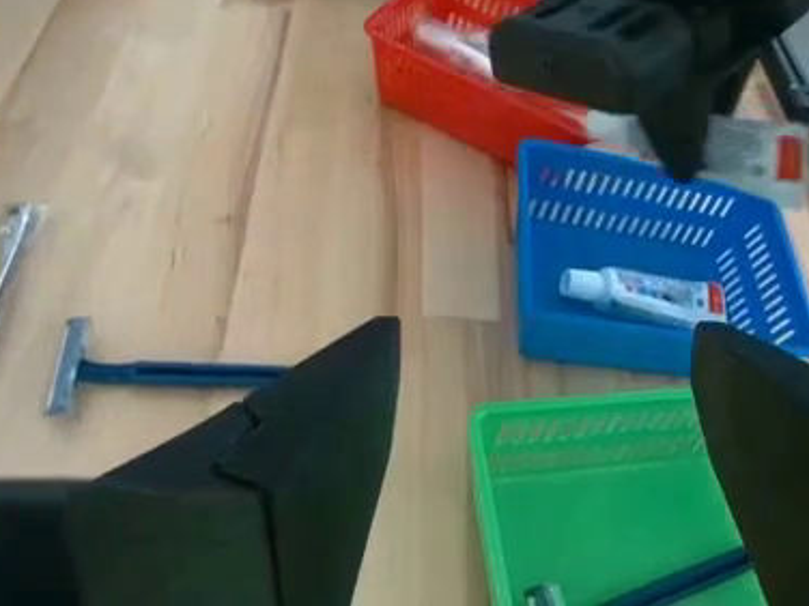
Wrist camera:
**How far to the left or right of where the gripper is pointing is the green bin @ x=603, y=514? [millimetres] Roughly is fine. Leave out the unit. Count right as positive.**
+38

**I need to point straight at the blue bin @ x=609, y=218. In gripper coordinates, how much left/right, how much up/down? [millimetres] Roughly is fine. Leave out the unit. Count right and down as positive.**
[+56, +84]

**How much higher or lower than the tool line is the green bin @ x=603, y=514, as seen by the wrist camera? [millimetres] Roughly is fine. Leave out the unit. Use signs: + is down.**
+175

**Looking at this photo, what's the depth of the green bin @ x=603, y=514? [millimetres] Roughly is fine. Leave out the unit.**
312

